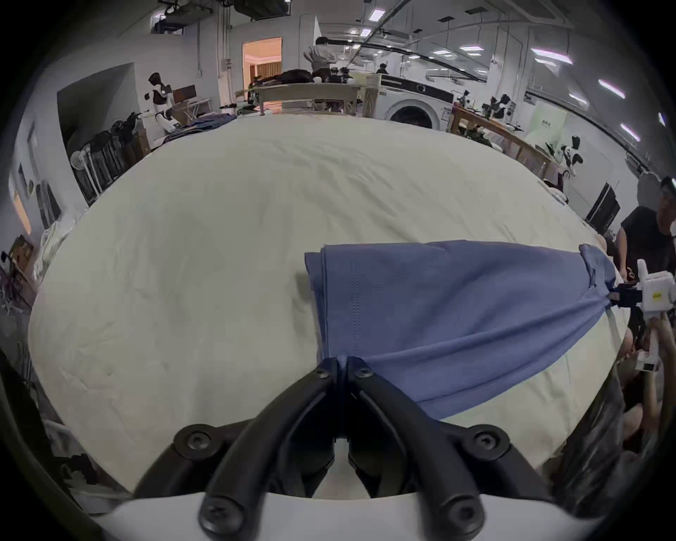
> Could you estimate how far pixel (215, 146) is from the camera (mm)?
382
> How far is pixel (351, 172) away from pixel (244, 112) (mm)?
3729
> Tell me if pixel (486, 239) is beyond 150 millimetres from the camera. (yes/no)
Yes
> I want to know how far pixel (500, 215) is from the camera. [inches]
10.3
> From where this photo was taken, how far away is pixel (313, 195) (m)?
0.232
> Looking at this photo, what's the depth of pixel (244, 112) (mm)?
2464
